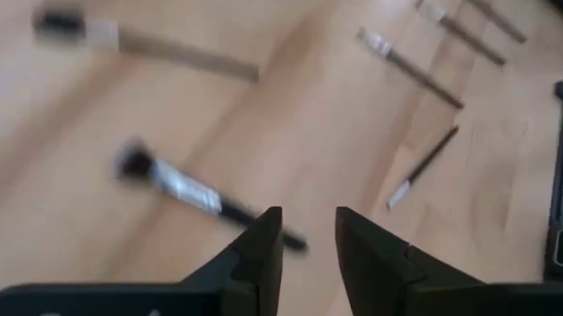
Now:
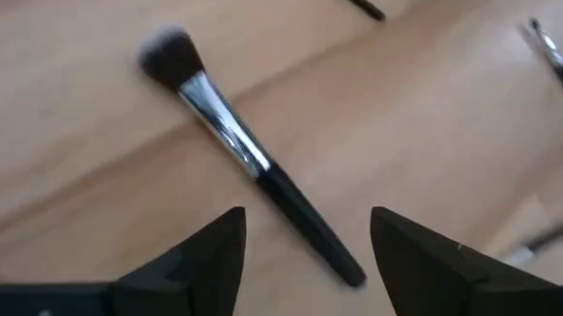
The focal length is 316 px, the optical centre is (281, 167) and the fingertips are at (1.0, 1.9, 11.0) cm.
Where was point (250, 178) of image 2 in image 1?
[214, 215]
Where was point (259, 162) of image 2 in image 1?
[216, 203]
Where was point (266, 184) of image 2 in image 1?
[228, 213]
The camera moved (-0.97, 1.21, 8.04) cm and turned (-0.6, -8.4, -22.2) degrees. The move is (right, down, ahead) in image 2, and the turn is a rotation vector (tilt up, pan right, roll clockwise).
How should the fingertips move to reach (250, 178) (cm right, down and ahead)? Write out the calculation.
Match in image 1: (214, 215)
Lens distortion: small
With the camera's turn undone = (214, 215) rotated by (0.6, 8.4, 22.2) degrees = (248, 191)
Parallax in y = 191 - 178 = 13 px
Pixels from centre = 191 - 167 = 24 px
Depth = (focal length * move down - pixels from centre * move ahead) / parallax = (316 * 1.21 - 24 * 8.04) / 13 = (382.36 - 192.96) / 13 = 189.4 / 13 = 14.6 cm
Right of the camera = (x - centre x) * depth / focal length = (250 - 281) * 14.6 / 316 = -1.4 cm
Down from the camera = (y - centre y) * depth / focal length = (178 - 167) * 14.6 / 316 = 0.5 cm
From the fingertips = (right, down, depth) - fingertips = (-1.4, 0.5, 14.6) - (1.0, 1.9, 11.0) = (-2.4, -1.4, 3.6) cm
Is that point where the fingertips would close? no
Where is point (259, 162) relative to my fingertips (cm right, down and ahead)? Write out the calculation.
Match in image 1: (216, 203)
Lens distortion: small
With the camera's turn undone = (216, 203) rotated by (0.6, 8.4, 22.2) degrees = (254, 181)
Parallax in y = 181 - 162 = 19 px
Pixels from centre = 181 - 167 = 14 px
Depth = (focal length * move down - pixels from centre * move ahead) / parallax = (316 * 1.21 - 14 * 8.04) / 19 = (382.36 - 112.56) / 19 = 269.8 / 19 = 14.2 cm
Right of the camera = (x - centre x) * depth / focal length = (259 - 281) * 14.2 / 316 = -1.0 cm
Down from the camera = (y - centre y) * depth / focal length = (162 - 167) * 14.2 / 316 = -0.2 cm
From the fingertips = (right, down, depth) - fingertips = (-1.0, -0.2, 14.2) - (1.0, 1.9, 11.0) = (-2.0, -2.1, 3.2) cm
Is that point where the fingertips would close? no
